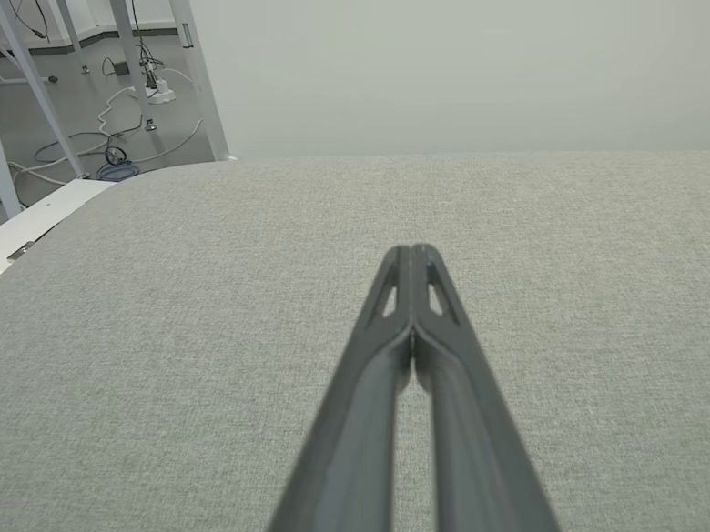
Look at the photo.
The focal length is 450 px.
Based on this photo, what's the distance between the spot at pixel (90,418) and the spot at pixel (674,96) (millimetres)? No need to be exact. 789 mm.
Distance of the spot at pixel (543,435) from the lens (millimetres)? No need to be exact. 212 mm.
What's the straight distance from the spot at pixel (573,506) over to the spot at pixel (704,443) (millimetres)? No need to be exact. 73 mm.
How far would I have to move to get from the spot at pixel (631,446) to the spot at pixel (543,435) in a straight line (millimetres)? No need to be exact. 40 mm.
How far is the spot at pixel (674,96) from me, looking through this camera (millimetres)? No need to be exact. 602 mm.
